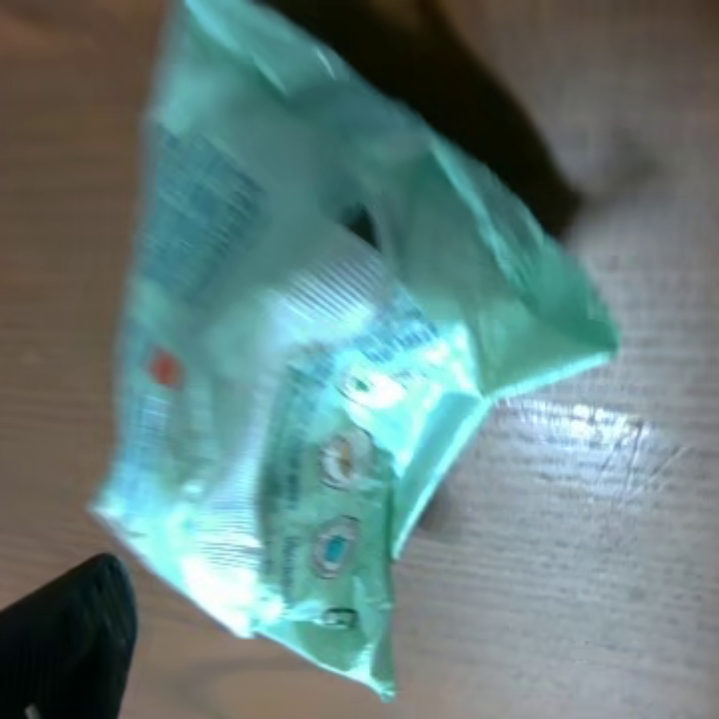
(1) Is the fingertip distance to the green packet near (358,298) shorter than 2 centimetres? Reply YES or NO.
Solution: NO
